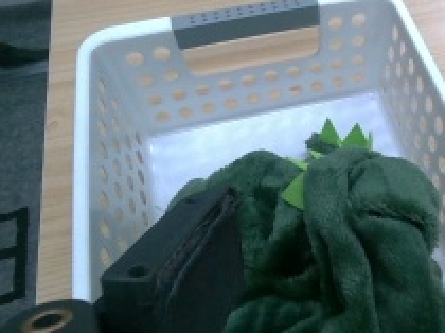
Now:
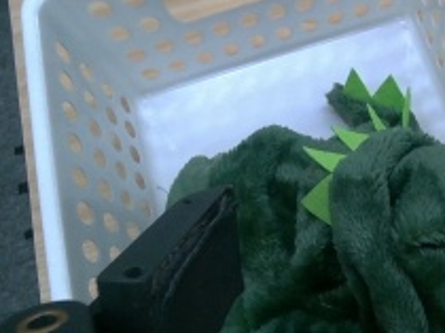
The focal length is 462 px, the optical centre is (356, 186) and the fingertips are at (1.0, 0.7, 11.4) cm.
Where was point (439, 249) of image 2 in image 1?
[382, 217]
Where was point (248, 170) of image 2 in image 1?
[240, 179]
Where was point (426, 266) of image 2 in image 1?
[372, 226]
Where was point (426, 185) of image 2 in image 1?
[375, 173]
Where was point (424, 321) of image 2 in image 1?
[369, 270]
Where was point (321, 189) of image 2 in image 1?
[296, 183]
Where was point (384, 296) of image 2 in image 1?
[339, 250]
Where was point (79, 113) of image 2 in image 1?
[108, 131]
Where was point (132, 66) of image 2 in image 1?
[149, 108]
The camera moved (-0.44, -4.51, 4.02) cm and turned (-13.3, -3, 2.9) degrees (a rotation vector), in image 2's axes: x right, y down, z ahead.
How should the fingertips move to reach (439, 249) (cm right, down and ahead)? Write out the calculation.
Match in image 1: (382, 217)
Lens distortion: small
Without the rotation = (382, 217) rotated by (13.3, 3, -2.9) degrees = (406, 107)
Parallax in y = 107 - 249 = -142 px
Pixels from centre = 107 - 186 = -79 px
Depth = (focal length × move down - pixels from centre × move ahead) / parallax = (462 × (-4.51) - (-79) × 4.02) / (-142) = (-2083.62 - (-317.58)) / (-142) = -1766.04 / (-142) = 12.4 cm
Right of the camera = (x - centre x) × depth / focal length = (439 - 356) × 12.4 / 462 = 2.2 cm
Down from the camera = (y - centre y) × depth / focal length = (249 - 186) × 12.4 / 462 = 1.7 cm
Offset = (right, down, depth) - fingertips = (2.2, 1.7, 12.4) - (1.0, 0.7, 11.4) = (1.2, 1.0, 1.0) cm
If I closed now, would that point be between the fingertips? maybe
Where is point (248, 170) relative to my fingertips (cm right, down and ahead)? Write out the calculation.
Match in image 1: (240, 179)
Lens distortion: small
Without the rotation = (240, 179) rotated by (13.3, 3, -2.9) degrees = (260, 76)
Parallax in y = 76 - 170 = -94 px
Pixels from centre = 76 - 186 = -110 px
Depth = (focal length × move down - pixels from centre × move ahead) / parallax = (462 × (-4.51) - (-110) × 4.02) / (-94) = (-2083.62 - (-442.2)) / (-94) = -1641.42 / (-94) = 17.5 cm
Right of the camera = (x - centre x) × depth / focal length = (248 - 356) × 17.5 / 462 = -4.1 cm
Down from the camera = (y - centre y) × depth / focal length = (170 - 186) × 17.5 / 462 = -0.6 cm
Offset = (right, down, depth) - fingertips = (-4.1, -0.6, 17.5) - (1.0, 0.7, 11.4) = (-5.1, -1.3, 6.1) cm
If I closed now, would that point be between the fingertips? no
